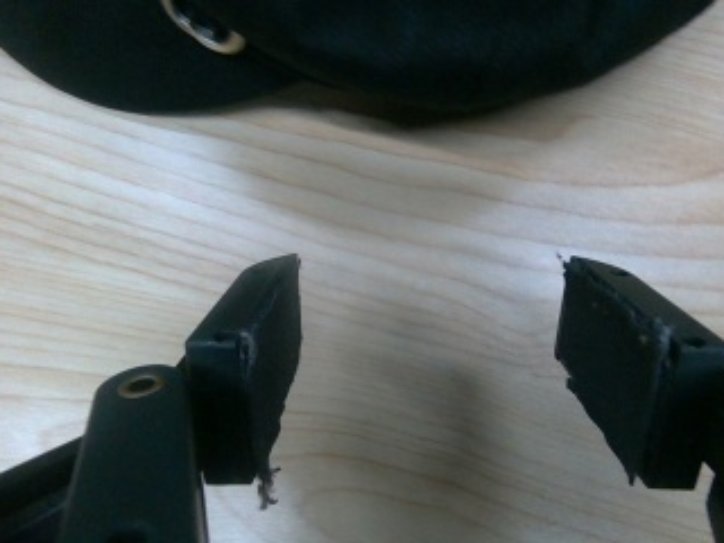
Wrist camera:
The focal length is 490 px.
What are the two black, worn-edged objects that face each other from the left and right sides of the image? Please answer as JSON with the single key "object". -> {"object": "gripper fingers"}
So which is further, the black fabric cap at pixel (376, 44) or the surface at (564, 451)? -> the surface at (564, 451)
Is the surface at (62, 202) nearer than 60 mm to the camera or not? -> no
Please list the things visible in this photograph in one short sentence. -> A dark fabric item with a metal fitting, a light wood-grain surface and two black gripper fingers are visible.
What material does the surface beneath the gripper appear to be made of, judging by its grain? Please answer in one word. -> Wood
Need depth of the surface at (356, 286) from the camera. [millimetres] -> 144 mm
